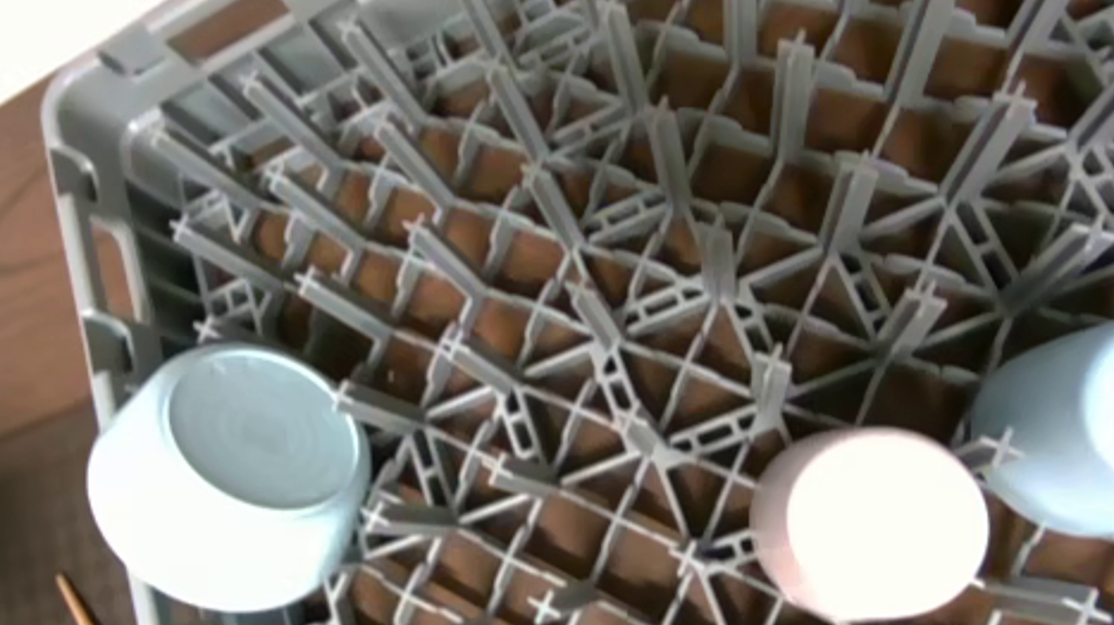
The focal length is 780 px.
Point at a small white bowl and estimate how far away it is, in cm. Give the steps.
Position in the image: (230, 461)
Edges: (170, 596), (288, 359)
Size in pixels = √((288 − 170)² + (596 − 359)²) = 265 px
True size ≈ 10.6 cm
Distance from the camera = focal length × true size ÷ size in pixels = 780 × 10.6 ÷ 265 = 31.2 cm
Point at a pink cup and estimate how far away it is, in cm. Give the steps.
Position in the image: (871, 518)
Edges: (863, 431), (875, 619)
Size in pixels = √((875 − 863)² + (619 − 431)²) = 188 px
True size ≈ 5.9 cm
Distance from the camera = focal length × true size ÷ size in pixels = 780 × 5.9 ÷ 188 = 24.5 cm
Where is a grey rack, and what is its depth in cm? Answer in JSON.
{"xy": [647, 232], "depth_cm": 37.2}
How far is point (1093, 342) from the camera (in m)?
0.23
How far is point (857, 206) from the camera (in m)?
0.29
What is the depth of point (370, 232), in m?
0.42
